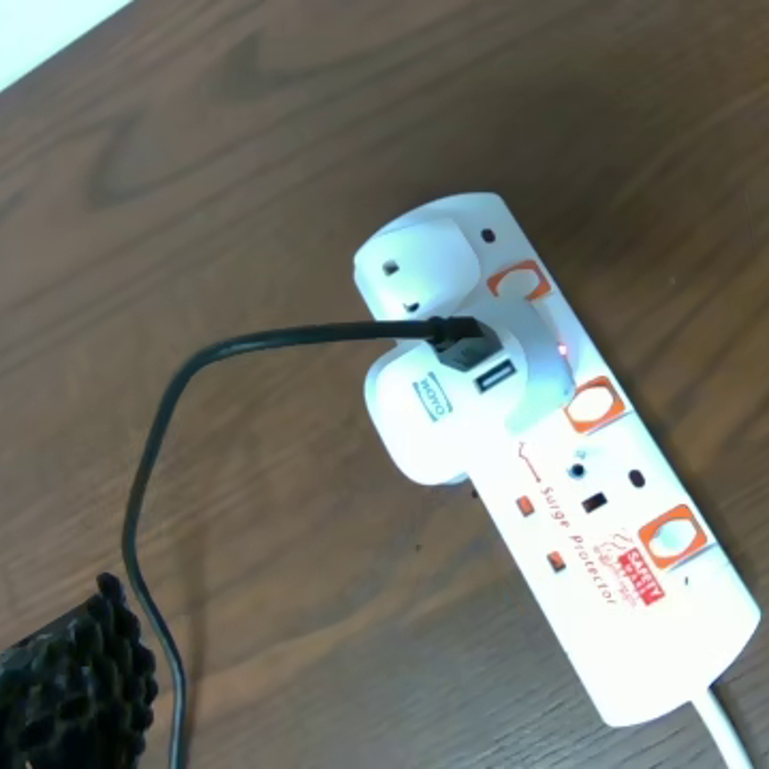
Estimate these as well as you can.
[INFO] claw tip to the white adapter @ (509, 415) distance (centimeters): 13.5
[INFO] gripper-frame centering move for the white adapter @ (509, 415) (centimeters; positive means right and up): [1.4, -3.3]
